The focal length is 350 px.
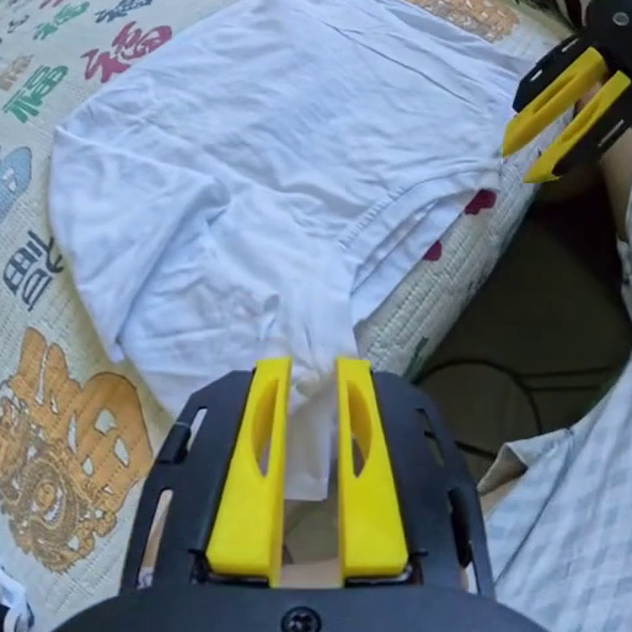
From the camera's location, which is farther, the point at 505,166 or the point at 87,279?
the point at 505,166

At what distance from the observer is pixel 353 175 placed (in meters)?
0.335

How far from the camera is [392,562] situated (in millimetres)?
56

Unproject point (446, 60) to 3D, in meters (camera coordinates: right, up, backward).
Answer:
(0.178, 0.355, -0.388)

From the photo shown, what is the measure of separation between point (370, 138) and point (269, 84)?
0.143 metres

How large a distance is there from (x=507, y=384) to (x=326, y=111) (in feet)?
2.977

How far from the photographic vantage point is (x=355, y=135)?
347 mm

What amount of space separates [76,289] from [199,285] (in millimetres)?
148

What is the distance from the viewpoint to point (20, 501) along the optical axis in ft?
0.855

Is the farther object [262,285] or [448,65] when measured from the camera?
[448,65]

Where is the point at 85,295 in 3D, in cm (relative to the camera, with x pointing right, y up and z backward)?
(-21.3, 2.3, -28.1)

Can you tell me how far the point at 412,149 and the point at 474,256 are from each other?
0.136 m

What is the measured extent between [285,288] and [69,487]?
292mm

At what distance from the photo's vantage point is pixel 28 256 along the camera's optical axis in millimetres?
320

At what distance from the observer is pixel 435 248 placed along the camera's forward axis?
341 millimetres

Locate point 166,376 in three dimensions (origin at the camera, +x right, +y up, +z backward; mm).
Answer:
(-126, -49, -273)

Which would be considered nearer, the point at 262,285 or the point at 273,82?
the point at 262,285

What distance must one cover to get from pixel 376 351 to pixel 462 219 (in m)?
0.175

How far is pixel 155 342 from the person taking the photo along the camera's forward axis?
0.913 ft

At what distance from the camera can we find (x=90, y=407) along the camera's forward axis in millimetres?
284

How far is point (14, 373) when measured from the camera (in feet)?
0.966
